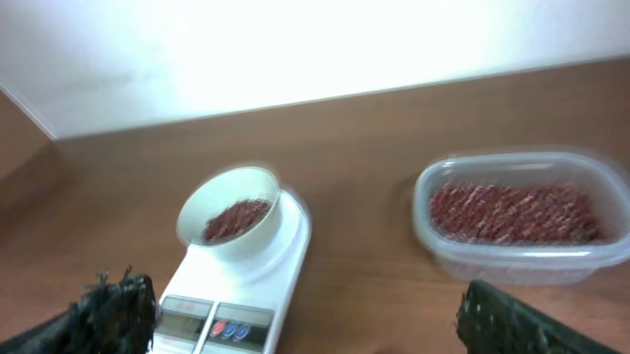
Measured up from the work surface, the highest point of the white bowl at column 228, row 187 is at 3 inches.
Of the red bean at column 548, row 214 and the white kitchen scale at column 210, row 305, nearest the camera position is the red bean.
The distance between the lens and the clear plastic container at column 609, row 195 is 10 inches.
